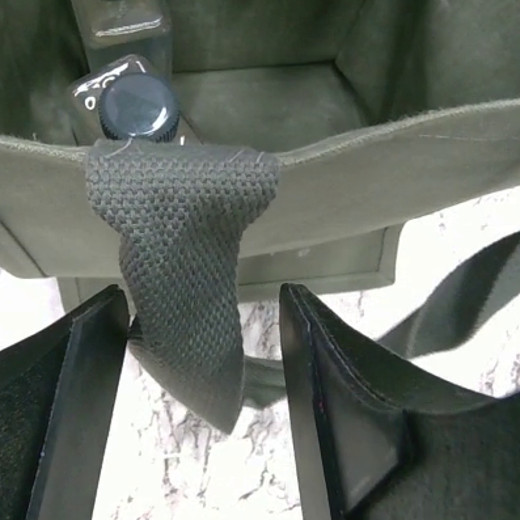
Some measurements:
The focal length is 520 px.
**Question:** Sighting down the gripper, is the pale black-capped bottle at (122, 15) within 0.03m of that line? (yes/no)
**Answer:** no

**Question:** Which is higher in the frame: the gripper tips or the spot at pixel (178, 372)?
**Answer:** the gripper tips

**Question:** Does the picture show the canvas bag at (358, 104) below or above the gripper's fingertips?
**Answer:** above

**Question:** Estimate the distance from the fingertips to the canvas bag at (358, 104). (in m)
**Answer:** roughly 0.323m

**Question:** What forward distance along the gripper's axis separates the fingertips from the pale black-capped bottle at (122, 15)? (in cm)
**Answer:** roughly 16.4cm

